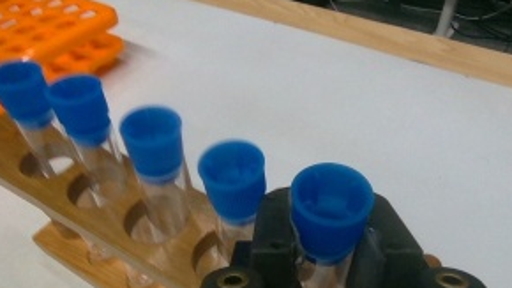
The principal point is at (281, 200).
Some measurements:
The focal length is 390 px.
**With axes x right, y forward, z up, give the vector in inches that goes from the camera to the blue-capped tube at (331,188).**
(0.4, 3.3, 0.1)

